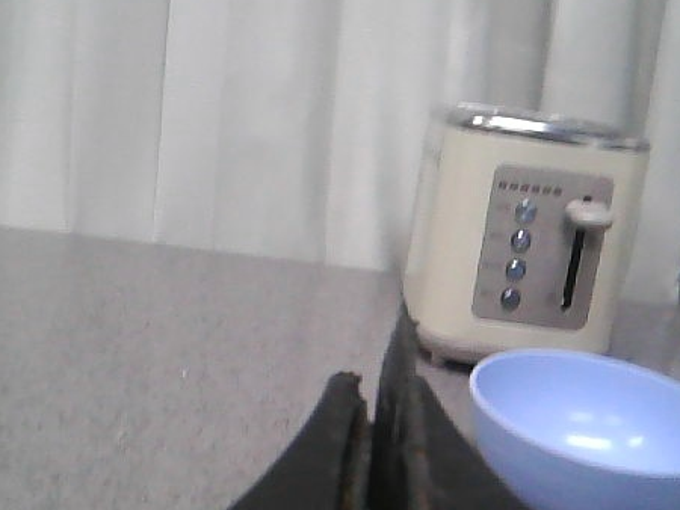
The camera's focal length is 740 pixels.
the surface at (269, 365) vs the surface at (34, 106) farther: The surface at (34, 106).
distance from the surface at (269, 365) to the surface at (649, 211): 18.0 in.
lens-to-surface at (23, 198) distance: 31.0 in.
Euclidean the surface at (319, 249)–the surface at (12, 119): 13.0 in.
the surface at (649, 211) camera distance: 29.8 in.
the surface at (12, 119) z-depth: 30.2 in.
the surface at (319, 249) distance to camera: 31.2 in.
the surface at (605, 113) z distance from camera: 30.2 in.
